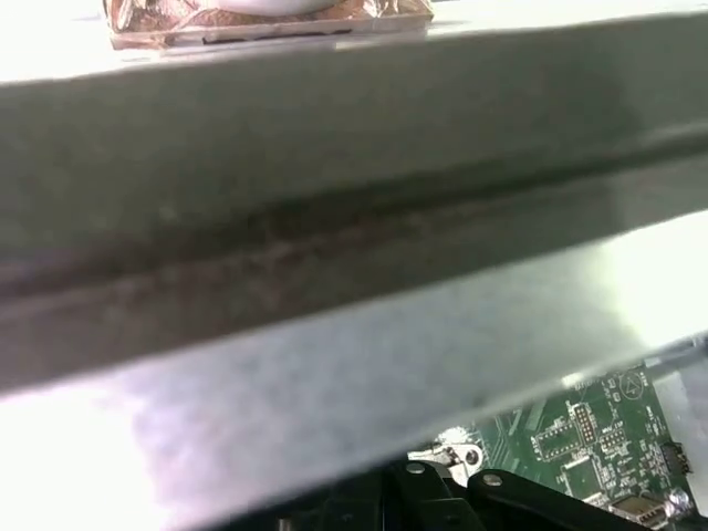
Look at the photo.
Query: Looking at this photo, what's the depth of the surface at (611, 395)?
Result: ~19 cm
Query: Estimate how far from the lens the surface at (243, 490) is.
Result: ~11 cm
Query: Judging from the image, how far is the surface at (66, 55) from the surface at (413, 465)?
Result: ~22 cm
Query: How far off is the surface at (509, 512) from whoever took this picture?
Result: ~10 cm
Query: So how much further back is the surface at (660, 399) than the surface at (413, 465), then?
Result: ~10 cm
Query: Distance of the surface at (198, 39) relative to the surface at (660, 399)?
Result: ~28 cm
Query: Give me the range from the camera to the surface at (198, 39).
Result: ~20 cm
